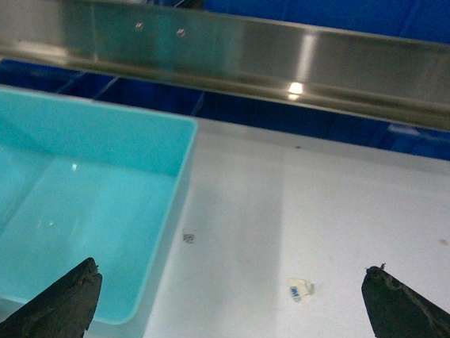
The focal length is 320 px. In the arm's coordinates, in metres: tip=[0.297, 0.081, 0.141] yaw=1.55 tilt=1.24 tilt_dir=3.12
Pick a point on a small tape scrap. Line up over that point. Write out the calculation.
Small tape scrap: at (300, 288)
Going straight down, the gripper lands: below the picture
Offset right in the picture ≈ 0.103 m
Offset up in the picture ≈ 0.106 m
Picture right, in the arm's axes = (cos(yaw), sin(yaw)) = (cos(1.55), sin(1.55)) = (0.021, 1.000)
Picture up, in the arm's axes = (-sin(yaw), cos(yaw)) = (-1.000, 0.021)
Move = offset right * picture right + offset up * picture up = 0.103 * (0.021, 1.000) + 0.106 * (-1.000, 0.021) = (-0.104, 0.105) m
New position = tip + move = (0.297, 0.081) + (-0.104, 0.105) = (0.193, 0.186) m
Distance to move = sqrt((-0.104)^2 + 0.105^2) = 0.148 m
Lined up to begin with (within 0.02 m)? 0.148 >= 0.02, so no
